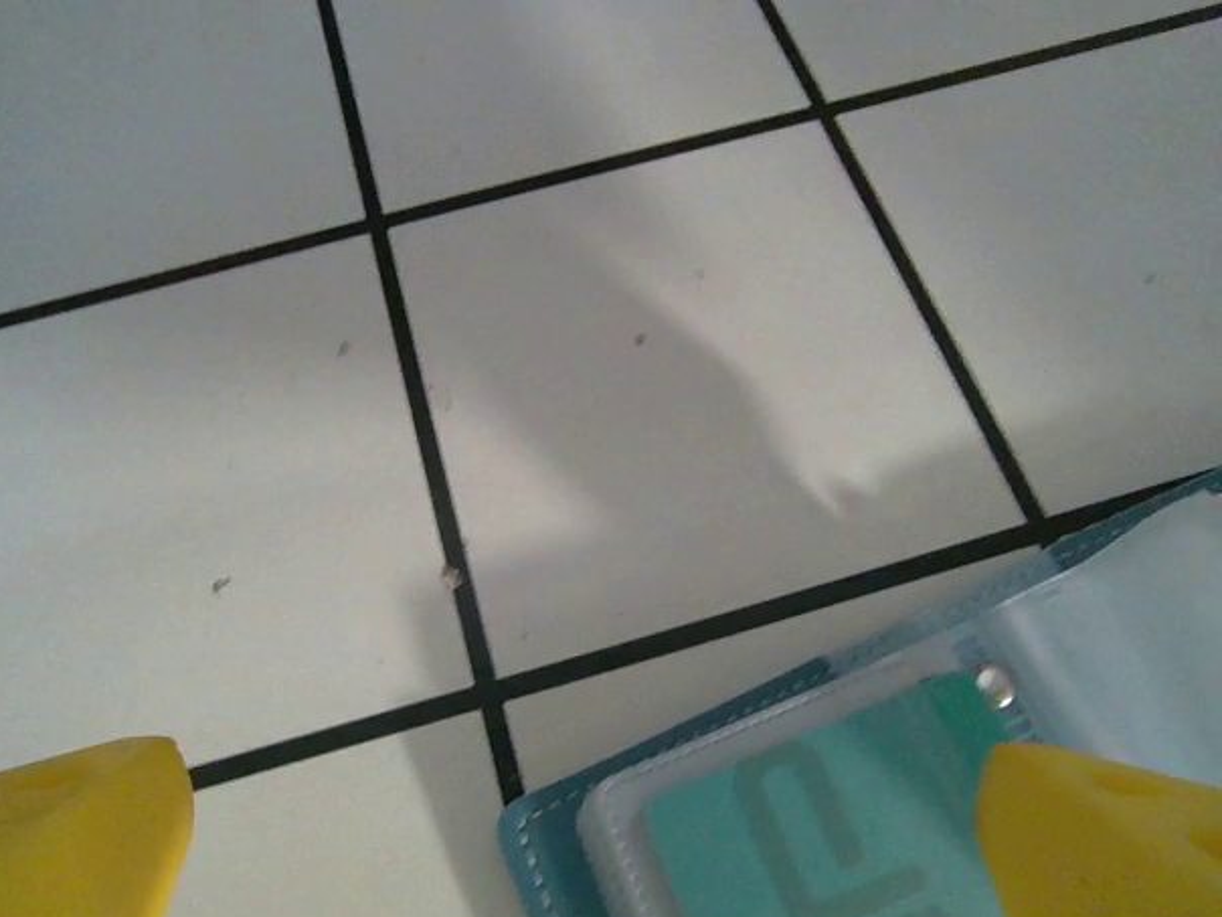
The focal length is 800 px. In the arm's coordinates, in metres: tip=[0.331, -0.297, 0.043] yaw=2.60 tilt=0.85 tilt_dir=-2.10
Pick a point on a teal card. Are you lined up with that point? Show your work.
Teal card: pixel (824, 855)
Spot straight below the gripper: (582, 790)
Error right in the image ~ 0.034 m
Error up in the image ~ -0.009 m
Image right, in the arm's axes = (cos(yaw), sin(yaw)) = (cos(2.60), sin(2.60)) = (-0.857, 0.516)
Image up, in the arm's axes = (-sin(yaw), cos(yaw)) = (-0.516, -0.857)
Move = error right * image right + error up * image up = 0.034 * (-0.857, 0.516) + (-0.009) * (-0.516, -0.857) = (-0.024, 0.025) m
Target = tip + move = (0.331, -0.297) + (-0.024, 0.025) = (0.307, -0.272) m
Distance to move = sqrt((-0.024)**2 + 0.025**2) = 0.035 m
Lined up (within 0.02 m)? 0.035 >= 0.02, so no
